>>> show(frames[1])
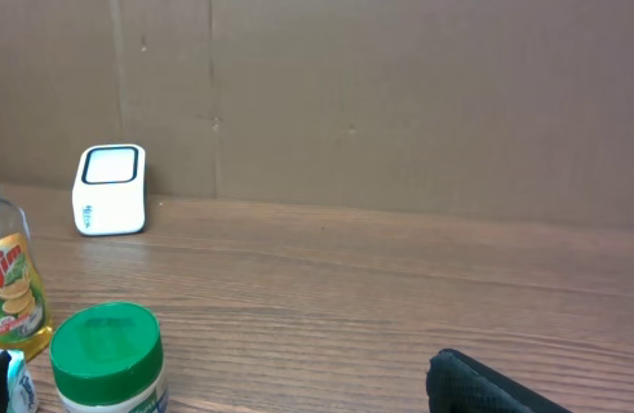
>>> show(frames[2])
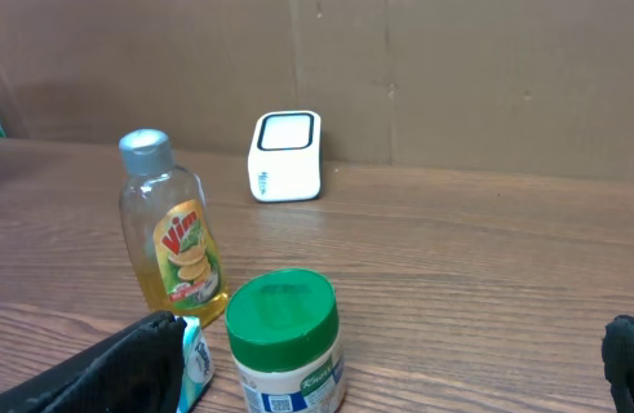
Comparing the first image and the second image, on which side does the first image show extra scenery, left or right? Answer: right
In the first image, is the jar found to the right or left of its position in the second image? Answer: left
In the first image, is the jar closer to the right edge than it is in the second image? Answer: no
